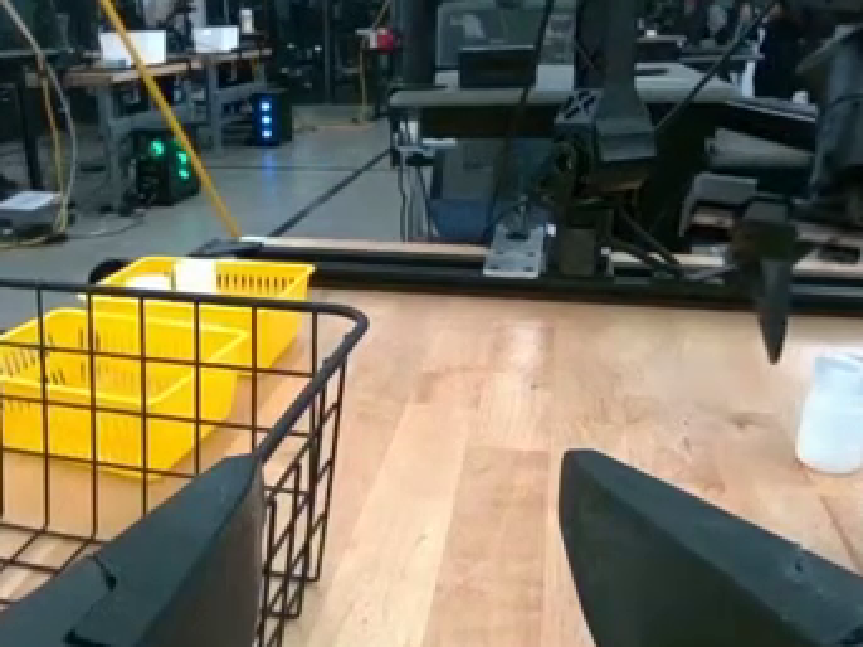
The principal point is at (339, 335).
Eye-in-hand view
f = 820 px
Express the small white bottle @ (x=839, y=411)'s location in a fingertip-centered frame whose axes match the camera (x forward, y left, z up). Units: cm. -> [34.0, -26.8, -2.4]
